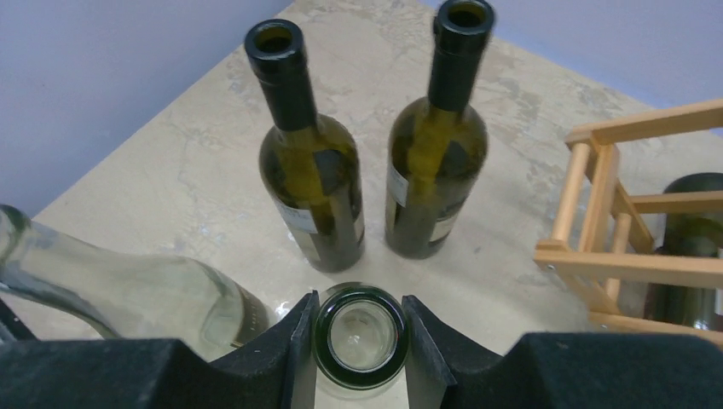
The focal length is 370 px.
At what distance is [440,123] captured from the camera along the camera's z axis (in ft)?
0.793

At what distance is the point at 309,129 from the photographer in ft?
0.743

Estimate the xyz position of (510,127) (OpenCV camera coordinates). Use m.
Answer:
(0.195, -0.112, 0.507)

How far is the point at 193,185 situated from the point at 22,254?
356mm

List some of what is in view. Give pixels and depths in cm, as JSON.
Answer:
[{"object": "green bottles", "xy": [312, 196], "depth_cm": 25.8}, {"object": "wine rack", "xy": [631, 267], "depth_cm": 21.9}]

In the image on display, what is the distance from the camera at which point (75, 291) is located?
0.171 m

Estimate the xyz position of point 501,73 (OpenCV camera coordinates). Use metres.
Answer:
(0.199, -0.202, 0.550)

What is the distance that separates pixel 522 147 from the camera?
19.38 inches

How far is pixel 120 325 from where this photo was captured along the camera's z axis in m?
0.201

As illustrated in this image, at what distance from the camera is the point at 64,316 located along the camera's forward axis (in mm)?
413

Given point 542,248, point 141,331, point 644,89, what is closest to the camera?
point 141,331

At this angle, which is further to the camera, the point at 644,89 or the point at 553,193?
the point at 644,89

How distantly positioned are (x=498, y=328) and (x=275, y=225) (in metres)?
0.280

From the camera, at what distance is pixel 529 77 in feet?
1.792

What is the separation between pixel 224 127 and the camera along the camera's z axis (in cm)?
51.9

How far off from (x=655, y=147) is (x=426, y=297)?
373 mm

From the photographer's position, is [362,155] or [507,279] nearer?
[507,279]

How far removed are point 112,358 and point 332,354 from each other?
3.72 inches
